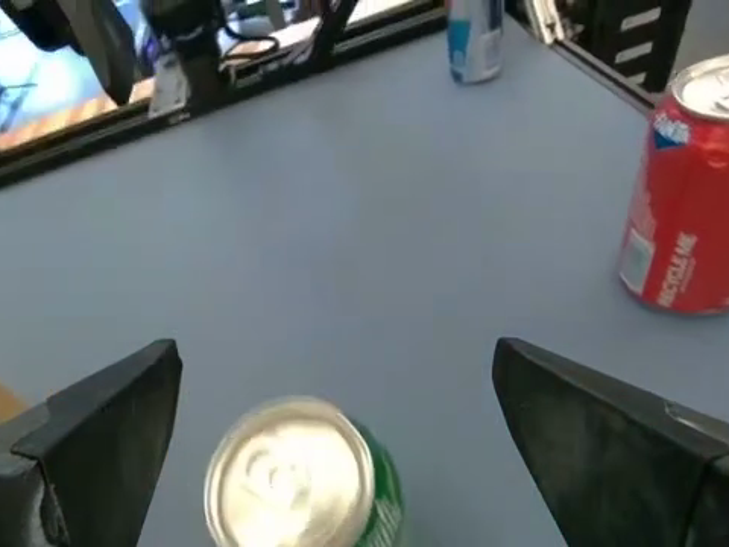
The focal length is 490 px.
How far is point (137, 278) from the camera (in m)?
0.46
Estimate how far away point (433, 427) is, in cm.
28.4
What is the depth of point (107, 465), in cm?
7.4
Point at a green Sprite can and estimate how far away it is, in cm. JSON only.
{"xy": [302, 477], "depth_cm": 15.5}
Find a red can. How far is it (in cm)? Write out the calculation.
Pixel: (693, 260)
Edge pixels: (695, 66), (695, 312)
Size in the image = 312 - 66 = 246 px
Real size ≈ 12.7 cm
Distance = focal length · real size / size in the image = 490 · 12.7 / 246 = 25.3 cm
